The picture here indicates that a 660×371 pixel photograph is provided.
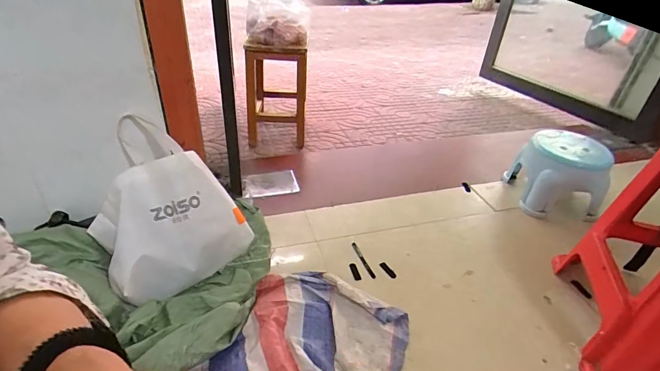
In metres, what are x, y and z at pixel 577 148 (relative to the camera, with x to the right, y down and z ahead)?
(0.806, -0.121, 1.237)

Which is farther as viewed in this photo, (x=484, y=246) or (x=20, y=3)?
(x=484, y=246)

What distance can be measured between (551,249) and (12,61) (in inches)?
52.45

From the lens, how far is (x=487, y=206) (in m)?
1.234

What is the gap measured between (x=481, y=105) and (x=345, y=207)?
1442mm

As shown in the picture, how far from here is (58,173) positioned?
82.1 centimetres

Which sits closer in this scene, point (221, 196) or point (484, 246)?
point (221, 196)

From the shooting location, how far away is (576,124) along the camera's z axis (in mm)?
1904

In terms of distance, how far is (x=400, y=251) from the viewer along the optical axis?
3.419ft

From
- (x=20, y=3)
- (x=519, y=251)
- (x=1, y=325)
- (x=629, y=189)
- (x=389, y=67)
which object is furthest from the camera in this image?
(x=389, y=67)

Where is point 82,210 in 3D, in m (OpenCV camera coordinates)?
(-0.563, 0.058, 0.861)

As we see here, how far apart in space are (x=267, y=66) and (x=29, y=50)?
1.283m

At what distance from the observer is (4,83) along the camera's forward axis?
0.692 m

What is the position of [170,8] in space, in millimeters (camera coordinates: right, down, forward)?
(-297, -328, 703)

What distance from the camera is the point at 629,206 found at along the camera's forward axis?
891mm

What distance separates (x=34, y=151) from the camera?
0.800 metres

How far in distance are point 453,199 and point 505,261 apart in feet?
0.903

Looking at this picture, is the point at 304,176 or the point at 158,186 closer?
the point at 158,186

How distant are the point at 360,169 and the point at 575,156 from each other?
0.740m

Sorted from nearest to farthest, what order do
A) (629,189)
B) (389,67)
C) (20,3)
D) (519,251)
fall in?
(20,3), (629,189), (519,251), (389,67)

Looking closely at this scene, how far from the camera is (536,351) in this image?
2.725 ft

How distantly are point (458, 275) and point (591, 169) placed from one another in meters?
0.585

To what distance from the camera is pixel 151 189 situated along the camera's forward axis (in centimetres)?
77.8
